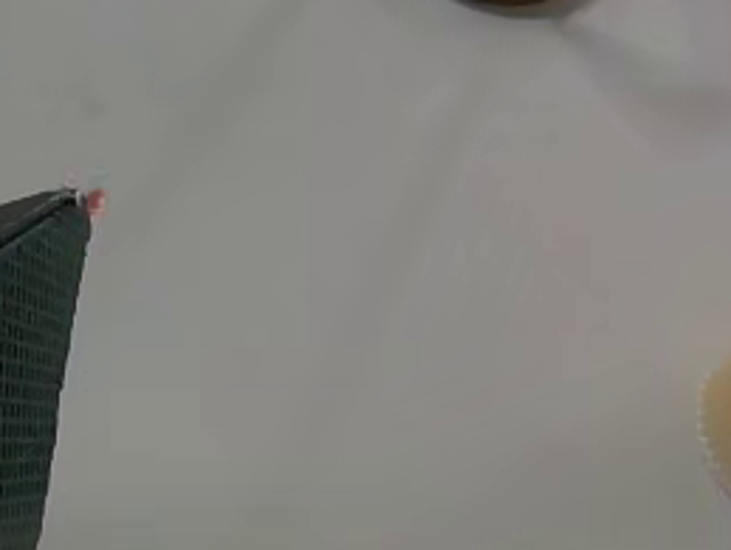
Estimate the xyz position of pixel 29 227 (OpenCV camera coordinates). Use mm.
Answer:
(-27, -4, 90)

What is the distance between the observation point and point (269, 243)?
33.0cm

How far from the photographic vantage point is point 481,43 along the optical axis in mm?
382

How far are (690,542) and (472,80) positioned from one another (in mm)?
161

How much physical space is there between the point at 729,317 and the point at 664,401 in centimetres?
4.3

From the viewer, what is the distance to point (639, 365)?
362mm

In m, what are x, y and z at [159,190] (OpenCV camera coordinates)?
(-0.060, -0.025, 0.323)

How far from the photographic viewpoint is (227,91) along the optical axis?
0.342 metres

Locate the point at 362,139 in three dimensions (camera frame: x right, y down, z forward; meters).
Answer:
(-0.001, -0.043, 0.353)

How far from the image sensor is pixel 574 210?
373mm

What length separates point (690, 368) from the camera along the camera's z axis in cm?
36.9

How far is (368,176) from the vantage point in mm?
349

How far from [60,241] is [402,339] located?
9.59 inches

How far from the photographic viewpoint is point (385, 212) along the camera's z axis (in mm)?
347

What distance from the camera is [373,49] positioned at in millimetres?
366
